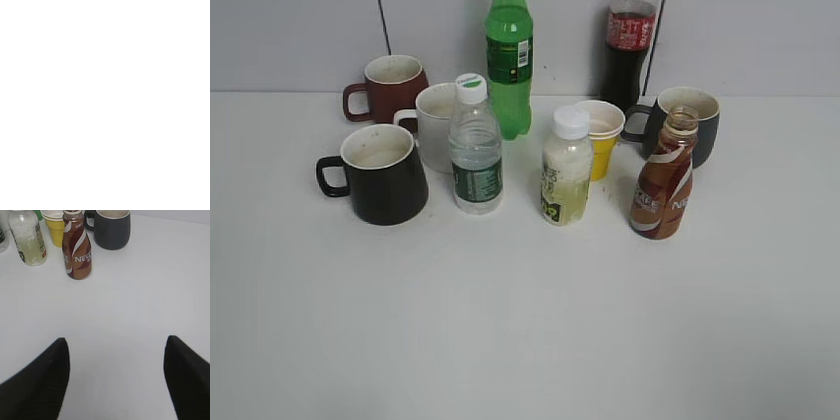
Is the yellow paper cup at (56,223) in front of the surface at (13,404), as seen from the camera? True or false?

False.

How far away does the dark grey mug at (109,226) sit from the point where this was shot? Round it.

48 cm.

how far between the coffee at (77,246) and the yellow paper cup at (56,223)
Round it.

12 cm.

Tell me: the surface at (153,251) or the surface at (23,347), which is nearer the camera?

The surface at (23,347).

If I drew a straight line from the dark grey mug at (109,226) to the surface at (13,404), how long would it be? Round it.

47 cm.

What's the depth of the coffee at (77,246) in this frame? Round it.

41 cm.

